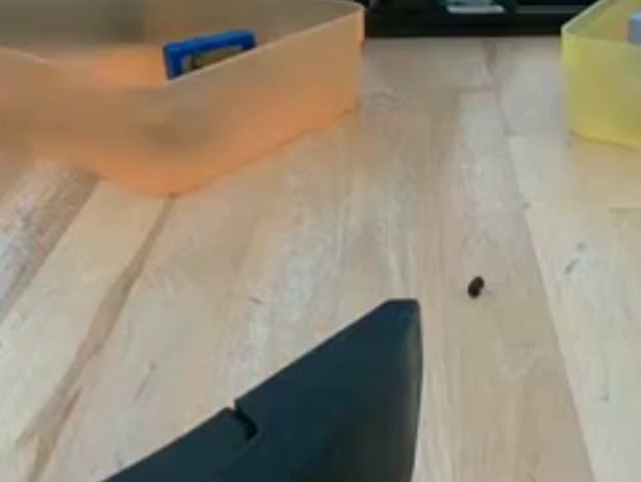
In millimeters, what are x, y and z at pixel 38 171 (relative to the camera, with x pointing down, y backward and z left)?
(-41, -532, 156)

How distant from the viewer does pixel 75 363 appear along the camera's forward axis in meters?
0.372

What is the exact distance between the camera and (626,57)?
0.478m

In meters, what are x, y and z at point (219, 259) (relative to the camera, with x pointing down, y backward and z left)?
(0.008, -0.431, 0.045)

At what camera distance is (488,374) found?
1.106 feet

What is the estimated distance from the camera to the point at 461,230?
436mm

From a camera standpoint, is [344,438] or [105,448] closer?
[344,438]

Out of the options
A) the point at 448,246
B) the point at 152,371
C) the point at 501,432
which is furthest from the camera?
the point at 448,246

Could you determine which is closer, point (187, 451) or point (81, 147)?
point (187, 451)

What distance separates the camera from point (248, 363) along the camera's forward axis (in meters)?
0.359

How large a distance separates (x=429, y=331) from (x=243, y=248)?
0.115 m

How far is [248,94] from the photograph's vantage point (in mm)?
499

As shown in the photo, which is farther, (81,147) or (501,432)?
(81,147)

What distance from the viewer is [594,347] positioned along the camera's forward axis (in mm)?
342

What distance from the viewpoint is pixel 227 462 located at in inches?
2.71

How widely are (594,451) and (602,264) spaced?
0.407ft

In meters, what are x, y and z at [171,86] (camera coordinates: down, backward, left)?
(-0.079, -0.458, 0.073)

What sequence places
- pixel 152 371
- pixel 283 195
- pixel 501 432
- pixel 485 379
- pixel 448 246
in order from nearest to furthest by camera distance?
1. pixel 501 432
2. pixel 485 379
3. pixel 152 371
4. pixel 448 246
5. pixel 283 195

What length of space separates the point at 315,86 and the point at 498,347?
0.249 meters

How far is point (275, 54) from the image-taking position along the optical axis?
503mm

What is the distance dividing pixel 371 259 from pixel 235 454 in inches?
13.77

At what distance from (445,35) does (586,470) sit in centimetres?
49.6

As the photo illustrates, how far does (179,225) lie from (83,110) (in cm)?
9.3
